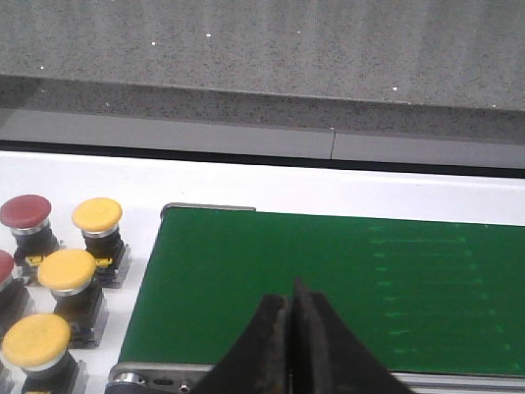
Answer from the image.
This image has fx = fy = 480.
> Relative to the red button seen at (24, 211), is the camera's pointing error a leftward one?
no
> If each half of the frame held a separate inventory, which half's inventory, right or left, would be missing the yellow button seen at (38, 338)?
right
